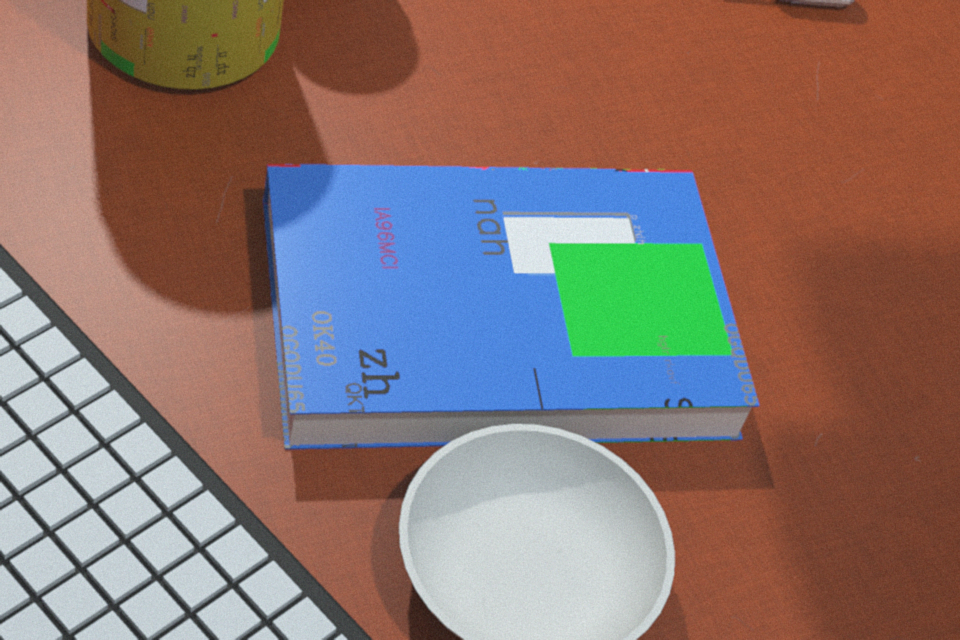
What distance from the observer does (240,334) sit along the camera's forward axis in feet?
2.369

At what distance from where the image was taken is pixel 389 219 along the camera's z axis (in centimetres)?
74.2

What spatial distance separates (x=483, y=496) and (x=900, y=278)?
242 millimetres

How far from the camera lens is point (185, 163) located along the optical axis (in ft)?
2.543

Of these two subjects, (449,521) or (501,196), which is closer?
(449,521)

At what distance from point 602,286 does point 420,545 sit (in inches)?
5.76

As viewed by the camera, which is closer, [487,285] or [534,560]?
[534,560]

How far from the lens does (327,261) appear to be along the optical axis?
2.367 feet

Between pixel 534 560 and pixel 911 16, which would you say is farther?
pixel 911 16

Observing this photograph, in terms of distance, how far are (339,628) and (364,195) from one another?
20.1cm

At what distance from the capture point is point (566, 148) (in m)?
0.822

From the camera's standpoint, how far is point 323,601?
63.7 centimetres

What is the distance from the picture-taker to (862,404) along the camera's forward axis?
29.76 inches

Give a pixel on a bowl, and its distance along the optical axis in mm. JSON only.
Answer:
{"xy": [536, 538], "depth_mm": 681}

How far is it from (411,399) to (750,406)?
0.139 metres

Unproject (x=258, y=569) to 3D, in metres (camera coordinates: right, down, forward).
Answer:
(-0.080, 0.091, 0.640)

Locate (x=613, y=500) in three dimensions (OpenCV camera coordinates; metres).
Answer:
(0.052, 0.070, 0.687)

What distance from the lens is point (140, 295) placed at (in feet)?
2.381
